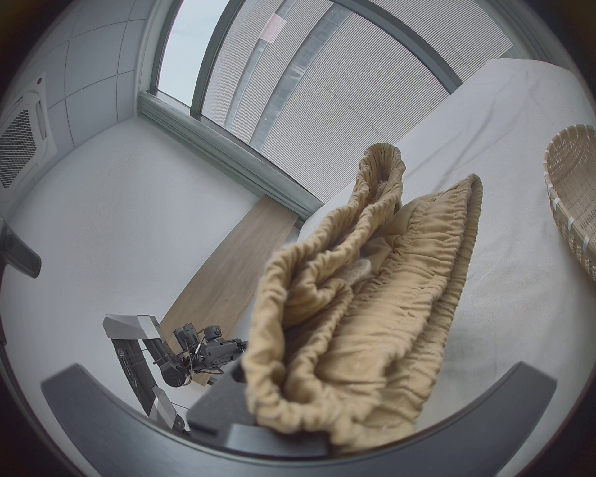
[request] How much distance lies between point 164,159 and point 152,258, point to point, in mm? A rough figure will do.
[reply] 997 mm.
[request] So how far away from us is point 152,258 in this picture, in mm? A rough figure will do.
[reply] 848 mm.
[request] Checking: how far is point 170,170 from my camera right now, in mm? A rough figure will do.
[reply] 1166 mm.
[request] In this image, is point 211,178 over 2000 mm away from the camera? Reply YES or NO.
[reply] NO.
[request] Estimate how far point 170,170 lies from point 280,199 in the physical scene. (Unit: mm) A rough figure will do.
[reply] 1087 mm.
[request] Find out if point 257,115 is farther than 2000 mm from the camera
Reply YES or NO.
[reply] NO.
